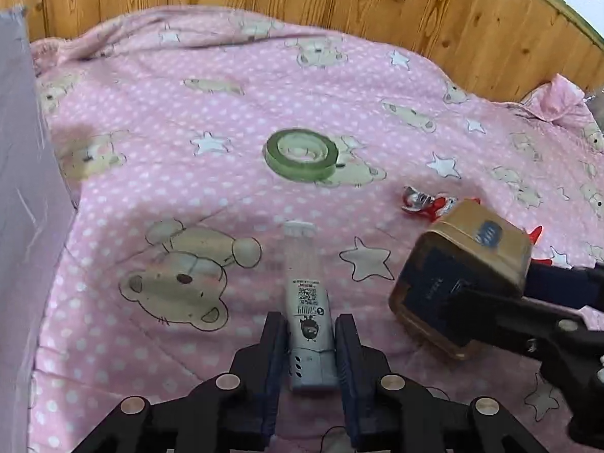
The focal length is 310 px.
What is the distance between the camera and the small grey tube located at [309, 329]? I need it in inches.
4.4 inches
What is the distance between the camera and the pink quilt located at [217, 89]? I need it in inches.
9.1 inches
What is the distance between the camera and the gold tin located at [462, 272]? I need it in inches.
4.2 inches
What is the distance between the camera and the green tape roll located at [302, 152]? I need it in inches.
7.9 inches
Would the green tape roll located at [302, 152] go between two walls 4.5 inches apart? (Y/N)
Y
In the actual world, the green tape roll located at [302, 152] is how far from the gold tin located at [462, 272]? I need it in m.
0.133 metres
